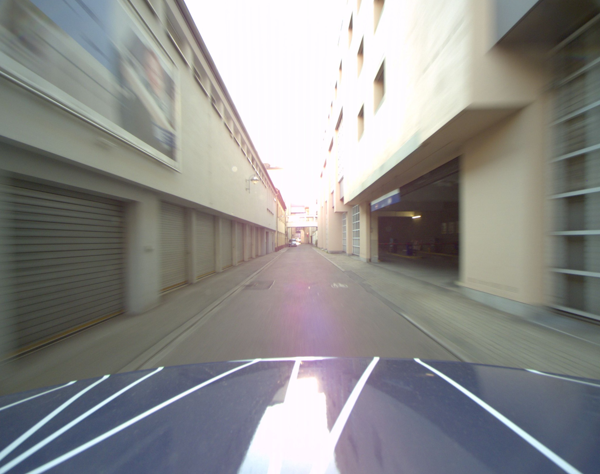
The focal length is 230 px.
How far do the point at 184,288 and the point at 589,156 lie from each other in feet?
31.5

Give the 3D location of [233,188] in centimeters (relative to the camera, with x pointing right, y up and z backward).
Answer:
(-312, 224, -1082)

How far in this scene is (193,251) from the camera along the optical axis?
25.9 feet

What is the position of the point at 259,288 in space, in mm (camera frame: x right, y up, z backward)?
(-1456, -1825, -8139)

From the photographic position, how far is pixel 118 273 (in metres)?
4.54

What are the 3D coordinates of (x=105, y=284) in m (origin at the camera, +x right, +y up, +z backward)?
(-3.69, -0.89, -4.32)

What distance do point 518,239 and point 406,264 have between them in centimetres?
924

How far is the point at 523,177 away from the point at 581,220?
0.99 meters

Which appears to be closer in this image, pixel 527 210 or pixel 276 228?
pixel 527 210

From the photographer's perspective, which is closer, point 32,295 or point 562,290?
point 32,295

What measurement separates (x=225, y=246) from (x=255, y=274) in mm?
2302

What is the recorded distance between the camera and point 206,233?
9.71 m

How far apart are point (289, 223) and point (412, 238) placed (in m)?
33.0

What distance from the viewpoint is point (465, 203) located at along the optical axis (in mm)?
5304

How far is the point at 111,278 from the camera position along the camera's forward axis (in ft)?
14.5

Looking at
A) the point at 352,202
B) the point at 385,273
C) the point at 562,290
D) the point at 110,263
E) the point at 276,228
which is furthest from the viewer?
the point at 276,228

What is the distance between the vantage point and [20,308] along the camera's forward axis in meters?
2.95

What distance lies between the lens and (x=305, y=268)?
1288 cm

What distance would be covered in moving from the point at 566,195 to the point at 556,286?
4.78 feet

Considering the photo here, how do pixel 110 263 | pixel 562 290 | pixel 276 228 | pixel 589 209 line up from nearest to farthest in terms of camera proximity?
pixel 589 209, pixel 562 290, pixel 110 263, pixel 276 228

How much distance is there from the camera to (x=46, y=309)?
10.7 feet

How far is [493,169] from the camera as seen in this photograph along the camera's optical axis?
4554 millimetres
